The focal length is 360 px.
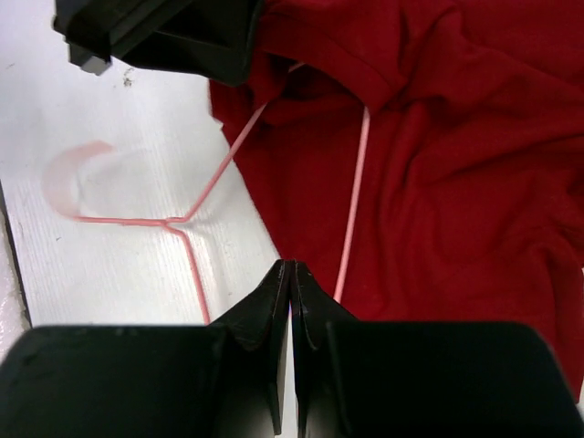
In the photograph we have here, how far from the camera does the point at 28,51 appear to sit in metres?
0.32

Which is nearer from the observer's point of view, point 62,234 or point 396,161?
point 396,161

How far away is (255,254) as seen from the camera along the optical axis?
272mm

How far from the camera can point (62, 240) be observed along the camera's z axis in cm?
29.8

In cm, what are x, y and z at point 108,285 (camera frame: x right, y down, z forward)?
(-14.6, 5.5, 28.8)

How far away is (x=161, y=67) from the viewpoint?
6.34 inches

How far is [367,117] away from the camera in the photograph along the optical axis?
0.803 ft

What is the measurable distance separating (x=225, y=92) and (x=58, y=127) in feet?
0.53

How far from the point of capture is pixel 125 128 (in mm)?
297

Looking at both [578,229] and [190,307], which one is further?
[190,307]

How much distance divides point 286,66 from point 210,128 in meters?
0.08

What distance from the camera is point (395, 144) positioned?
0.25m

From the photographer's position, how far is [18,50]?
0.32m

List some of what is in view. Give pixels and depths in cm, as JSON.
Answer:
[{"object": "red cloth", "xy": [319, 182], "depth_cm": 25.9}]

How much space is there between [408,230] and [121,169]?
0.752 ft

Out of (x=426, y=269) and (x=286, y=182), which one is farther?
(x=286, y=182)

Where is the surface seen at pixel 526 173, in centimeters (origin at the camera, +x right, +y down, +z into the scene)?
(15.8, -2.9, 23.7)

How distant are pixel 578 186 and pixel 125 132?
1.095 feet
